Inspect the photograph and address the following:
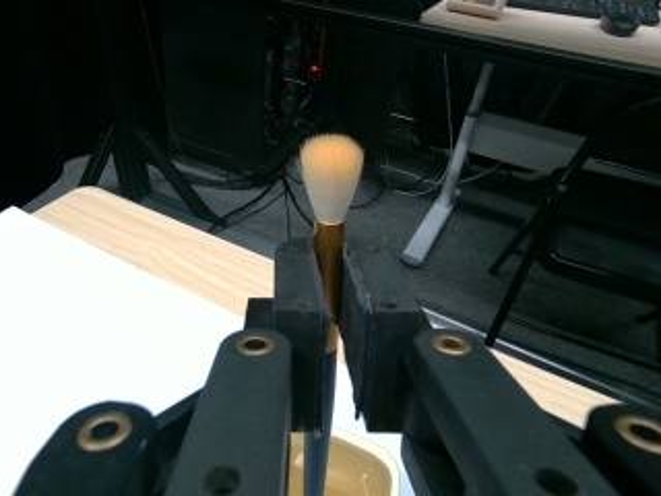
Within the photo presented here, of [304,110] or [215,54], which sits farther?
[304,110]

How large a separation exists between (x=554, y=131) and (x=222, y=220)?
3.624ft

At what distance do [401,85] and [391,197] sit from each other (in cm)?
51.2

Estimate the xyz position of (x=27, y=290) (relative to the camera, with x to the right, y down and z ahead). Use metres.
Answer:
(-0.292, 0.041, 0.406)

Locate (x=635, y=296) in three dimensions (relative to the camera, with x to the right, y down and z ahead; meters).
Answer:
(0.582, 0.093, 0.917)

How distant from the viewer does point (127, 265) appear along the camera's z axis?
448 millimetres

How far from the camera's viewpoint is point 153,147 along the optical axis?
1.45 m

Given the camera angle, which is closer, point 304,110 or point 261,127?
point 261,127

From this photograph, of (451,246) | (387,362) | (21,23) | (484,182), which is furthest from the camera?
(484,182)

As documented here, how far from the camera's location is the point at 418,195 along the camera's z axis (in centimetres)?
179.4

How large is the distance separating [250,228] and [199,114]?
1.504 ft

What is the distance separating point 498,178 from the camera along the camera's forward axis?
1.95 metres

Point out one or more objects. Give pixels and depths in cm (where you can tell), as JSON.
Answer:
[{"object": "brush", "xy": [331, 180]}, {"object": "cream cup", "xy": [352, 470], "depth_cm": 24.0}]

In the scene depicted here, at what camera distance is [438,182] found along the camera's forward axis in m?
1.87

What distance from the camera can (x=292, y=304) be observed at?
78 mm

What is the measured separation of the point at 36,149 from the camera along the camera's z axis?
1.27m

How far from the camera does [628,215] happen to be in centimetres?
100.6

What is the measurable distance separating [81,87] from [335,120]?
1.02 m
